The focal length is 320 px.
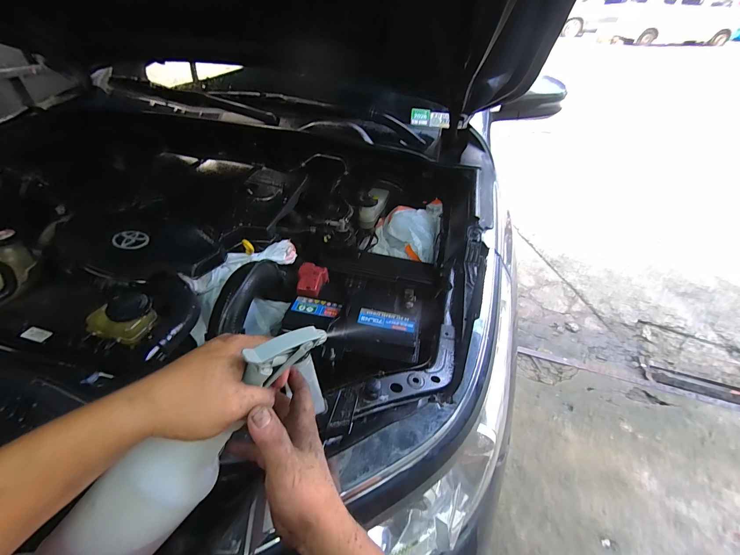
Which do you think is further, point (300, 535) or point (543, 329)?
point (543, 329)

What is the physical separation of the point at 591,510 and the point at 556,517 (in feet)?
0.552

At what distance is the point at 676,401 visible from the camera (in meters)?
1.779

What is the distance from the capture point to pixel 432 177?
100.0 centimetres

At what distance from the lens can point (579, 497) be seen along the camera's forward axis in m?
1.374

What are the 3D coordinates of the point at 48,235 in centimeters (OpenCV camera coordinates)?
(-77.4, -10.1, 76.1)

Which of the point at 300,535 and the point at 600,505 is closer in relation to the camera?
the point at 300,535

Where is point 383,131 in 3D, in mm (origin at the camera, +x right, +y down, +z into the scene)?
(44, -478, 1030)

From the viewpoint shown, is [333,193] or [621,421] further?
[621,421]

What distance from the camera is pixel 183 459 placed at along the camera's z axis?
26.9 cm

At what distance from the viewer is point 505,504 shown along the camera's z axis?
53.34 inches

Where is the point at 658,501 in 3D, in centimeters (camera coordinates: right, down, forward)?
(125.7, 97.7, 137.7)

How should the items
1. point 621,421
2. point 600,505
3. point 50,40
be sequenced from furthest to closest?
point 621,421, point 600,505, point 50,40

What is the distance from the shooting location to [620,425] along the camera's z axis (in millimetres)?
1628

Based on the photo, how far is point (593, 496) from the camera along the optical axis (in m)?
1.380

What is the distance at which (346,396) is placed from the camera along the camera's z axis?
0.454 metres

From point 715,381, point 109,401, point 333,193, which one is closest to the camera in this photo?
point 109,401

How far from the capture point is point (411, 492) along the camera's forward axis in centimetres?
37.9

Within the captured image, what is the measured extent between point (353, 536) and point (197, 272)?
549 millimetres

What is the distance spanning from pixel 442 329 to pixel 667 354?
8.016 ft

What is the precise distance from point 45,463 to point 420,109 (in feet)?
3.810

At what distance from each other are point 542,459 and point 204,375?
1.746 meters

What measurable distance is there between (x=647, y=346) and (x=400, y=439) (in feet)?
8.493
